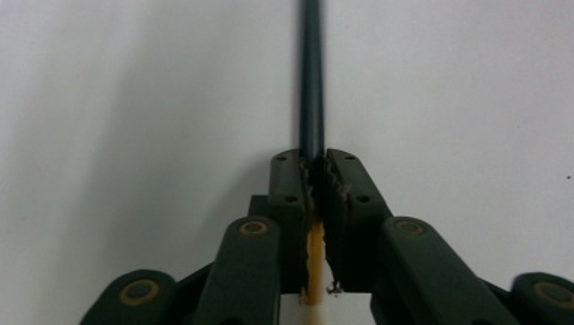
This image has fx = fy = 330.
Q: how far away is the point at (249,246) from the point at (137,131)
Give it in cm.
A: ~6.5 centimetres
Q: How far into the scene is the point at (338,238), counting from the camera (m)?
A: ~0.079 metres
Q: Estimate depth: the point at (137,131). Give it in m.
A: ~0.107 metres
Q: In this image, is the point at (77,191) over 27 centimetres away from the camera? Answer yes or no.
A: No
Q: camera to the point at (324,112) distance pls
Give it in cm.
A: ~10.8 centimetres
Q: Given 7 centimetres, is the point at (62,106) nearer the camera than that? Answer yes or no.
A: No
